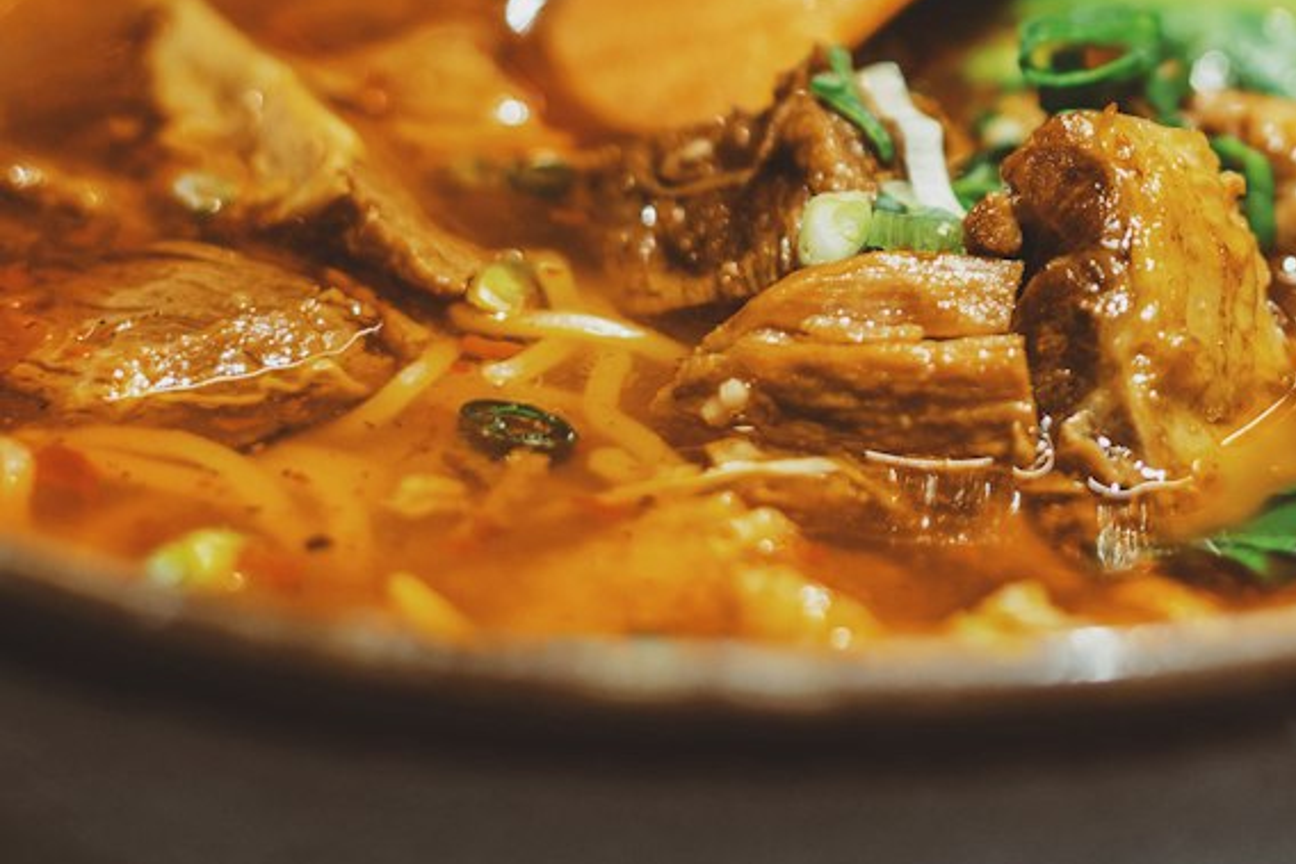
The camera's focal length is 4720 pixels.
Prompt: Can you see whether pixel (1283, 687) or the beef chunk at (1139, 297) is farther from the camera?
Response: Farther: the beef chunk at (1139, 297)

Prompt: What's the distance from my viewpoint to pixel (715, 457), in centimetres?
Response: 37 centimetres.

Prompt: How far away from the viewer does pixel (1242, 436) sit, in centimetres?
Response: That's 38 centimetres.

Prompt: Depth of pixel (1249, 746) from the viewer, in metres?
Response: That's 0.30 metres.

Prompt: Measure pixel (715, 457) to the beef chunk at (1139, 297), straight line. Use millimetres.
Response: Straight line: 36 millimetres.

